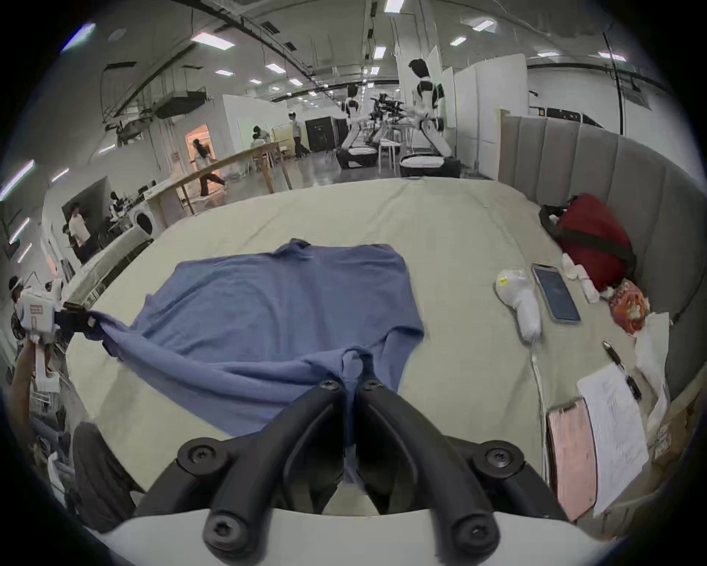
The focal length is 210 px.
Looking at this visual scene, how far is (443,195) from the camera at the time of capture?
2.124 feet

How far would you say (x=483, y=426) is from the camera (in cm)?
15.5

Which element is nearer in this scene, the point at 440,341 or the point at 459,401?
the point at 459,401

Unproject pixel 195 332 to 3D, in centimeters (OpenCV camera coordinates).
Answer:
(-28.5, 8.8, 30.1)

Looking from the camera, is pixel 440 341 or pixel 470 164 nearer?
pixel 440 341

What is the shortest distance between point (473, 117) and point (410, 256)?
3.34 m

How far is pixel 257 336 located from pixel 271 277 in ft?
0.45

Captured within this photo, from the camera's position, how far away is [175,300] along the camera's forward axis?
37.5 centimetres

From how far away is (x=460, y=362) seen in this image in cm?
21.8

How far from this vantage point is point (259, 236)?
0.56 metres

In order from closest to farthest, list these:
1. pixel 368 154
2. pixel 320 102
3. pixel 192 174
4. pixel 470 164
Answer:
pixel 192 174
pixel 470 164
pixel 368 154
pixel 320 102

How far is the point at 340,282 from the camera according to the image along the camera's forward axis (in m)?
0.34

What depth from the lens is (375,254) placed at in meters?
0.38

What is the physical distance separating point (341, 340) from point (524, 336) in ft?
0.82

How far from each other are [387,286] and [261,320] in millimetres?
207

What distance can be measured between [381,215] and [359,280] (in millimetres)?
287

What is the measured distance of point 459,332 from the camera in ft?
0.82

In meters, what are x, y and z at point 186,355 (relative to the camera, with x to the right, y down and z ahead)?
(-0.275, 0.120, 0.260)

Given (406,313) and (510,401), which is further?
(406,313)

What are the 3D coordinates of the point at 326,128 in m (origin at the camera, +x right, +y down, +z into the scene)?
(-0.951, -5.359, 5.907)

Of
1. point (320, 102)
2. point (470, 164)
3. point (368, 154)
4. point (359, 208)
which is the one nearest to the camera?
point (359, 208)

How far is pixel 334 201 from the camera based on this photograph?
0.70 metres

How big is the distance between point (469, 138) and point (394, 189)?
297.9 centimetres
